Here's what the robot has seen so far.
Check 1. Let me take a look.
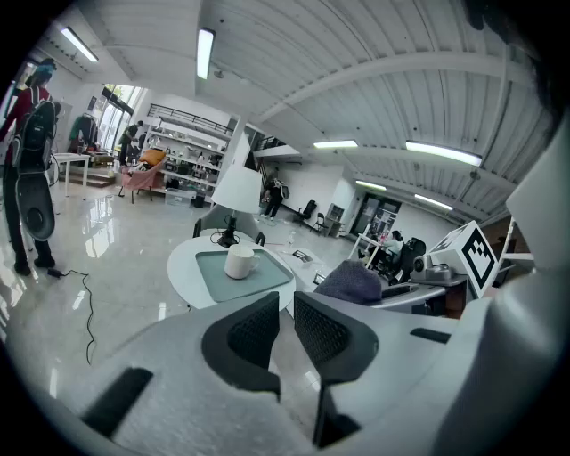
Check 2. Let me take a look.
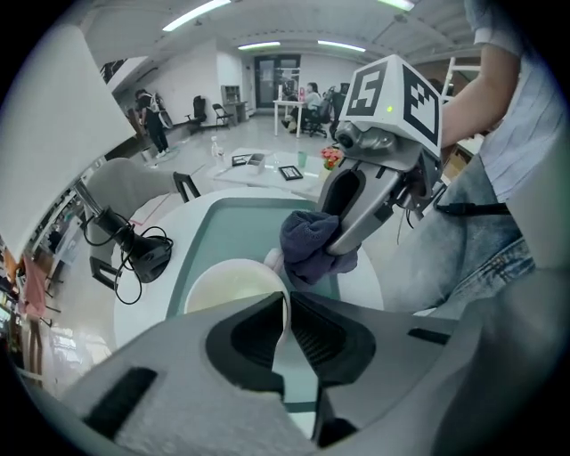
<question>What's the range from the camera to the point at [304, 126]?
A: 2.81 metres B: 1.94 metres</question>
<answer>A</answer>
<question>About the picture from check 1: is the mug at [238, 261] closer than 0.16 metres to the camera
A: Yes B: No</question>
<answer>B</answer>
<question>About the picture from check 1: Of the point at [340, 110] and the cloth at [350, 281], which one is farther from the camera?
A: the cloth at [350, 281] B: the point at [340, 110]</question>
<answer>B</answer>
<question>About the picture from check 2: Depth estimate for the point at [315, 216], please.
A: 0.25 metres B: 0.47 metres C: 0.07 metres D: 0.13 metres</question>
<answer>D</answer>
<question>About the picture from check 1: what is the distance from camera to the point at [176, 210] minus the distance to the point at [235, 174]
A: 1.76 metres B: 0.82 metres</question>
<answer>A</answer>
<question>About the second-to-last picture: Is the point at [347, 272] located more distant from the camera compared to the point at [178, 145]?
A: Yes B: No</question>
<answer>B</answer>
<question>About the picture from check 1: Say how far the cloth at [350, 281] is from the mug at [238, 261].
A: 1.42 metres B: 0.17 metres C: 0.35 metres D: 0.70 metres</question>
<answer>C</answer>
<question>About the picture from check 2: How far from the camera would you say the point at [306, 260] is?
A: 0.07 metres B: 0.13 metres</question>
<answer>B</answer>
